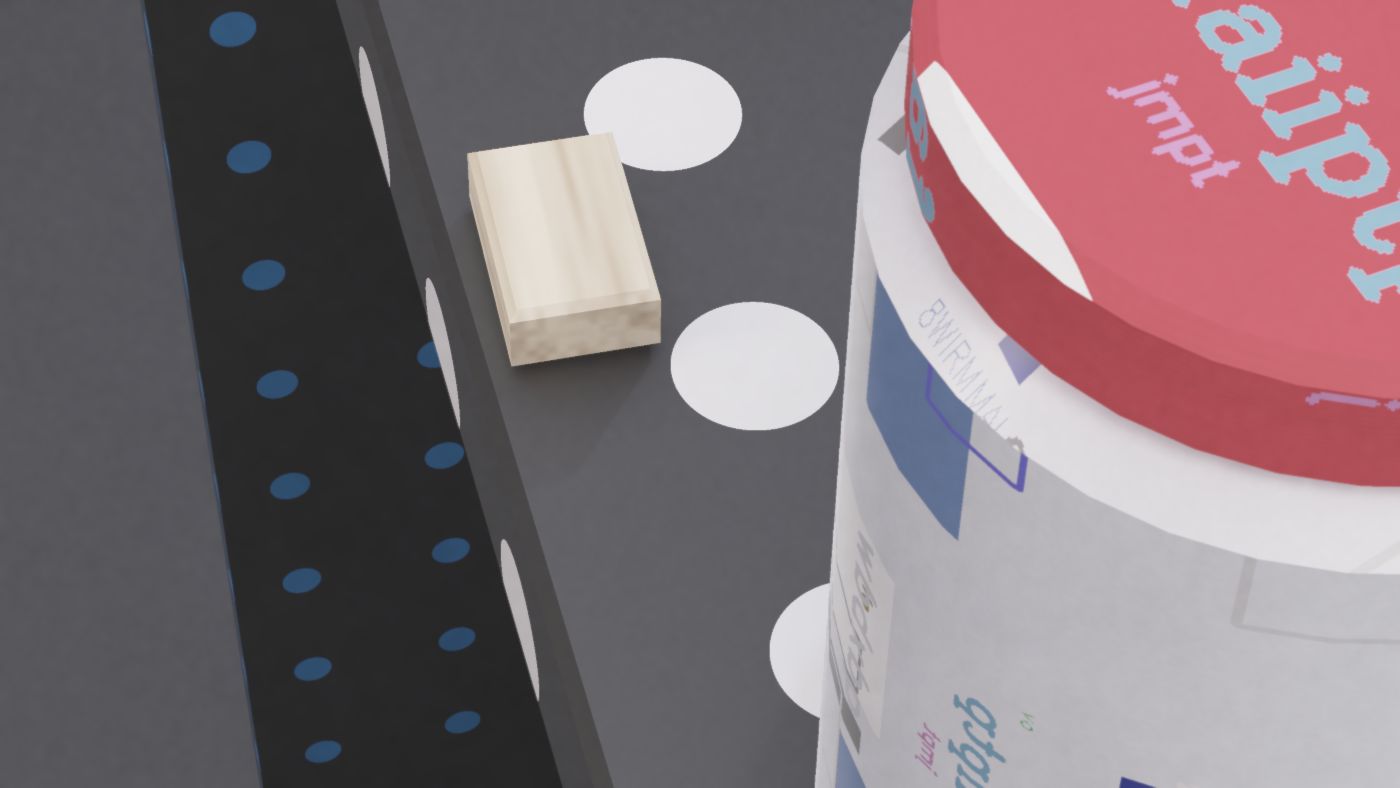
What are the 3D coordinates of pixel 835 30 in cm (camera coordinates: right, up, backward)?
(1.9, 5.2, -48.7)

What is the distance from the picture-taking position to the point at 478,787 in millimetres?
1329

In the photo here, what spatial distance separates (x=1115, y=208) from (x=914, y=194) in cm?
2.7

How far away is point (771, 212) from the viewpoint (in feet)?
1.521

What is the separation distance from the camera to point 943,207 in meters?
0.284

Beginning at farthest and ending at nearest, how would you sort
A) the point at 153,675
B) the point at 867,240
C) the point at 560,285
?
the point at 153,675, the point at 560,285, the point at 867,240

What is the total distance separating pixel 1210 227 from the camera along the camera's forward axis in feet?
0.892

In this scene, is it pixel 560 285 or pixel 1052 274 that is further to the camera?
pixel 560 285

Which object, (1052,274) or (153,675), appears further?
(153,675)

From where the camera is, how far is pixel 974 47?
0.285m

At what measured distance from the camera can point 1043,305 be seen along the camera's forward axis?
27.5cm

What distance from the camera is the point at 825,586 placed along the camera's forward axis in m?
0.423

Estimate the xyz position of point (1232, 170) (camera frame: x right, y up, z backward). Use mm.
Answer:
(43, 18, -276)

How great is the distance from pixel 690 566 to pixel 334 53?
610mm

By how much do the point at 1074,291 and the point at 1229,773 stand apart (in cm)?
5.3

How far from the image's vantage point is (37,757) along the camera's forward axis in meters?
1.378

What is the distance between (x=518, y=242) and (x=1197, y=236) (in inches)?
7.28
